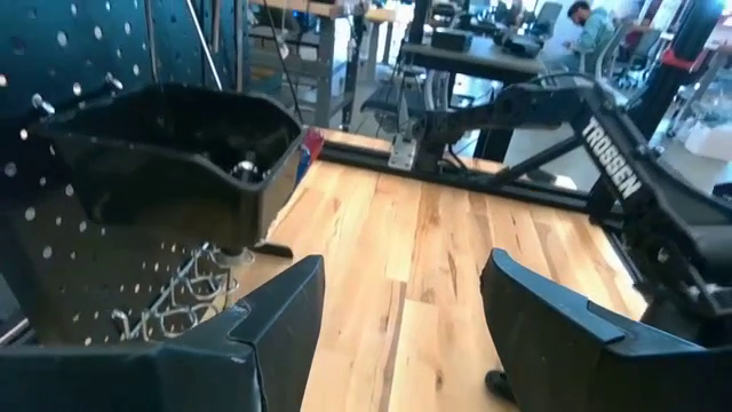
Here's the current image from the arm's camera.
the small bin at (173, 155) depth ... 17.9 cm
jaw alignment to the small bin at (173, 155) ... Left by 10.6 cm, then up by 1.9 cm
